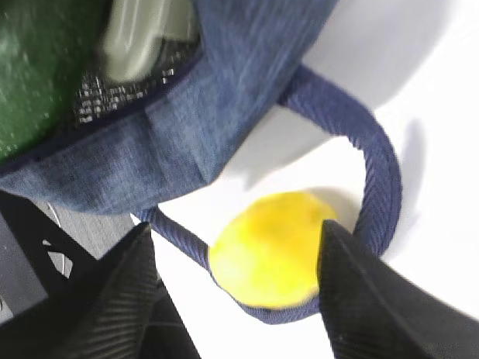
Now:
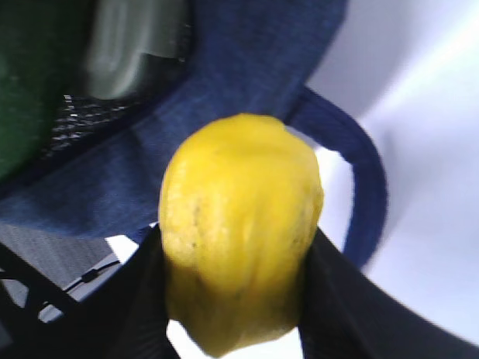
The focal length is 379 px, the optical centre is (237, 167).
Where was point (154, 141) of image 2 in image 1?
[165, 124]
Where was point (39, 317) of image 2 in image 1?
hidden
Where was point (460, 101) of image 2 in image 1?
out of view
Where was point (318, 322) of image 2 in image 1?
on the gripper
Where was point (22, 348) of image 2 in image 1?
on the gripper
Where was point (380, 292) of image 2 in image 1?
on the gripper
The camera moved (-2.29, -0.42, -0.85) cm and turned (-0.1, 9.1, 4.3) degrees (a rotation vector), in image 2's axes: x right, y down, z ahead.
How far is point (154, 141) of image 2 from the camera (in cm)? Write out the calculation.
Match in image 1: (165, 124)
Lens distortion: small
With the camera's turn undone = (165, 124) rotated by (0.1, -9.1, -4.3) degrees = (97, 129)
Parallax in x = 97 - 154 = -57 px
Pixels from centre = 97 - 237 = -140 px
Depth = (focal length · move right - pixels from centre · move ahead) / parallax = (379 · (-2.29) - (-140) · (-0.85)) / (-57) = (-867.91 - 119) / (-57) = -986.91 / (-57) = 17.3 cm
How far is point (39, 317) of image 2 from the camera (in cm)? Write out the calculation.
Match in image 1: hidden, so can't triangulate
Depth by eye ≈ 43.2 cm
